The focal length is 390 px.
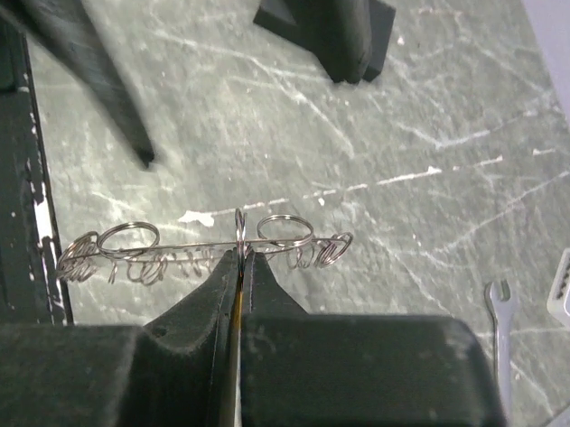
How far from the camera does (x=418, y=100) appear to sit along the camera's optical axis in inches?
20.04

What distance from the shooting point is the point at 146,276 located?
341 millimetres

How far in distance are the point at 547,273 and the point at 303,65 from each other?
0.416 m

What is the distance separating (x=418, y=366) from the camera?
32 mm

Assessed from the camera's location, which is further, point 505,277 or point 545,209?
point 545,209

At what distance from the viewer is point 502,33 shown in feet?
1.975

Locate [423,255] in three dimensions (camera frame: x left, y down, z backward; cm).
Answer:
(-15.8, 4.9, -46.0)

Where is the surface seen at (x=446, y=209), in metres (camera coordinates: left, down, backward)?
(-0.196, -0.004, -0.488)

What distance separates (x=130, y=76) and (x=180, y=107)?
0.183 ft

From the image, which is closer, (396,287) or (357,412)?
(357,412)

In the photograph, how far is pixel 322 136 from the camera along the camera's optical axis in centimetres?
44.2

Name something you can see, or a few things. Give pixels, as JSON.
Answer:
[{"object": "keyring", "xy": [183, 248]}]

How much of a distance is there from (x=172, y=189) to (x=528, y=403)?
0.474 metres

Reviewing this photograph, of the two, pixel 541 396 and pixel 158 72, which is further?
pixel 541 396

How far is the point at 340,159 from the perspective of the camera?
0.444m

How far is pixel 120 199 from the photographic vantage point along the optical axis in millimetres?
346

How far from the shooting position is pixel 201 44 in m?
0.409

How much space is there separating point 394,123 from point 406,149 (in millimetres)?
36
